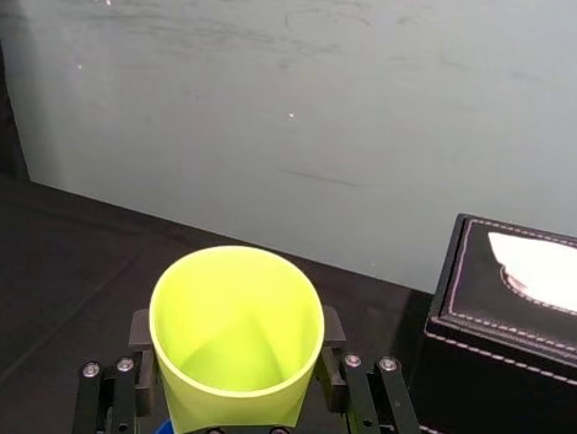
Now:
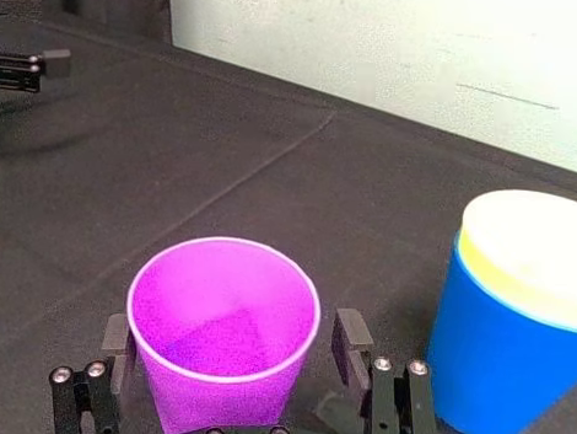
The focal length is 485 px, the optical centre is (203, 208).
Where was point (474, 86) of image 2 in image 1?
[293, 170]
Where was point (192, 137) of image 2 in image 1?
[7, 290]
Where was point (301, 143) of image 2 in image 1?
[112, 278]
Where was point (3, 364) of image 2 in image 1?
out of view
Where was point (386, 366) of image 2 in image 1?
on the gripper
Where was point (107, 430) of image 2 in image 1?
on the gripper
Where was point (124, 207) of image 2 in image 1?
out of view
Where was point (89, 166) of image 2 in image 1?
out of view
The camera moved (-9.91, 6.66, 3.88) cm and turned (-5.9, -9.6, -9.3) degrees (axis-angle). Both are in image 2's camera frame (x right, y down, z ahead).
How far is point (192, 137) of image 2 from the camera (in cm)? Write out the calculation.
Same point in image 1: (7, 290)
Lens distortion: small
Without the rotation = (7, 290) rotated by (5.9, 9.6, 9.3) degrees = (91, 212)
Disparity in x = 91 - 192 = -101 px
Pixels from centre = 91 - 203 = -112 px
Depth = (focal length · move right - pixels from centre · move ahead) / disparity = (485 · (-9.91) - (-112) · 3.88) / (-101) = (-4806.35 - (-434.56)) / (-101) = -4371.79 / (-101) = 43.3 cm
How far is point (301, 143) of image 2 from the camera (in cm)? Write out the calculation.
Same point in image 1: (112, 278)
Lens distortion: small
Without the rotation = (112, 278) rotated by (5.9, 9.6, 9.3) degrees = (189, 218)
Disparity in x = 189 - 301 = -112 px
Pixels from centre = 189 - 203 = -14 px
Depth = (focal length · move right - pixels from centre · move ahead) / disparity = (485 · (-9.91) - (-14) · 3.88) / (-112) = (-4806.35 - (-54.32)) / (-112) = -4752.03 / (-112) = 42.4 cm
